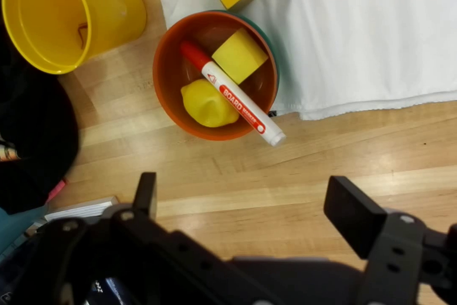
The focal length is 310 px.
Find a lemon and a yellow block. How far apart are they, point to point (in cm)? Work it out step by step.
Lemon: at (207, 104), depth ~ 29.7 cm
Yellow block: at (240, 56), depth ~ 27.0 cm
Gap in the image plane ~ 4.6 cm
Depth gap = 29.7 - 27.0 = 2.7 cm
Total distance = sqrt(gap in the image plane**2 + depth gap**2) = sqrt(4.6**2 + 2.7**2) = 5.3 cm
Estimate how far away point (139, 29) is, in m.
0.341
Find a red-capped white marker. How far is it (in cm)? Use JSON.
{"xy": [233, 95], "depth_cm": 27.7}
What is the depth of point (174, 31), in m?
0.280
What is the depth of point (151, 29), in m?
0.351
